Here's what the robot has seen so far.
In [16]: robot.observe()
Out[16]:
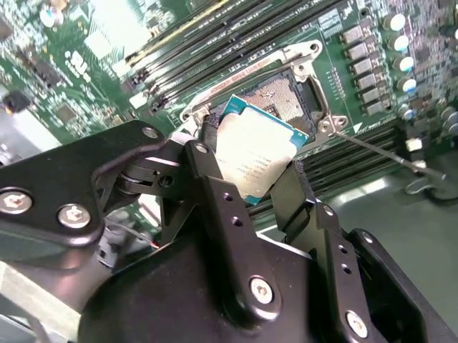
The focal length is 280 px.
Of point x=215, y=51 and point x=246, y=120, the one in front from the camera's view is point x=246, y=120.
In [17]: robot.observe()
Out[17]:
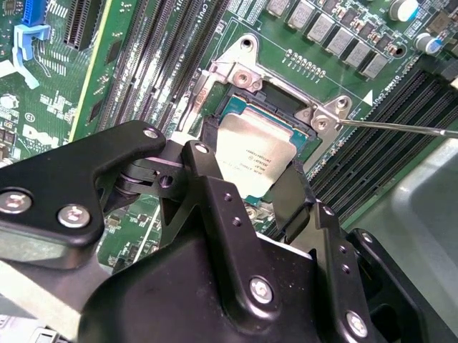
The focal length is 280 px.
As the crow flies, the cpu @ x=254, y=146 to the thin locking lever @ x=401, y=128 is 2.6 in.
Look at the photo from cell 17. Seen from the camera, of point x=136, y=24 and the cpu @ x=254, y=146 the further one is the cpu @ x=254, y=146.
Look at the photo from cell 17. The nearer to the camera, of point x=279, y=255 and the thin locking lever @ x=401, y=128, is point x=279, y=255.
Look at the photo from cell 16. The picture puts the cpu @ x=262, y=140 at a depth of 5.7 in.
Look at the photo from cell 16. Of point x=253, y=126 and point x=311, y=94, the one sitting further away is point x=311, y=94.
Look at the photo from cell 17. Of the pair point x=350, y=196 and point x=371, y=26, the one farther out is point x=350, y=196.
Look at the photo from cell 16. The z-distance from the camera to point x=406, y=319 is 3.4 in.
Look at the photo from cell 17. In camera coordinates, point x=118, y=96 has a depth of 5.4 in.
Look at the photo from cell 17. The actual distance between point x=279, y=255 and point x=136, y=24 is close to 4.4 in.
